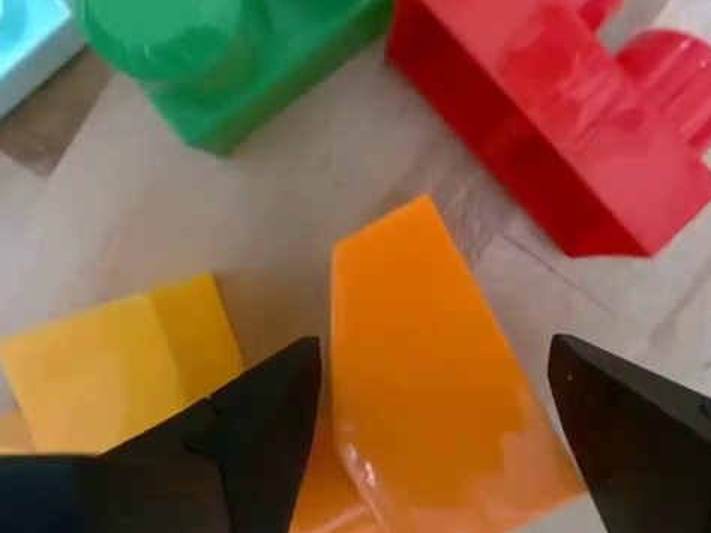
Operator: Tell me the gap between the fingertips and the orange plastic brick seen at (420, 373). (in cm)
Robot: 2.6 cm
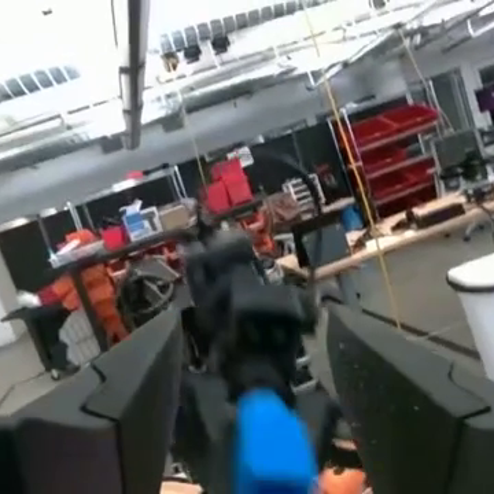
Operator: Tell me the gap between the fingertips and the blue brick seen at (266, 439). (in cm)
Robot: 13.3 cm
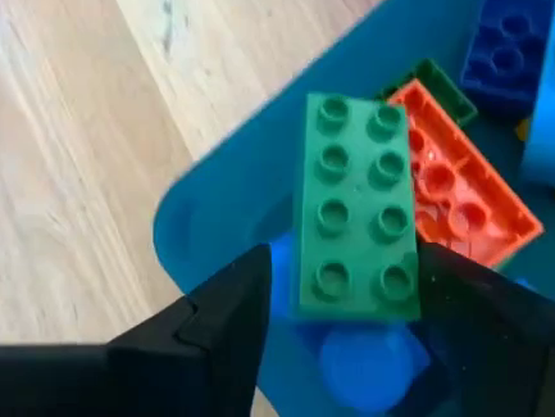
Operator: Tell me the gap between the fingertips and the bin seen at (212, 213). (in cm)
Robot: 5.5 cm
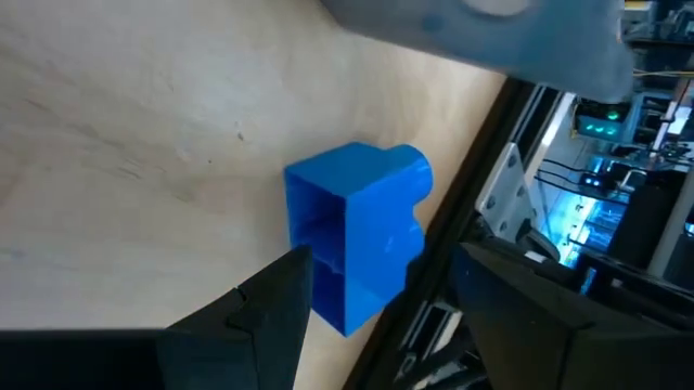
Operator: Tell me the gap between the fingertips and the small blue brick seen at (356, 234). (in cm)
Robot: 1.3 cm
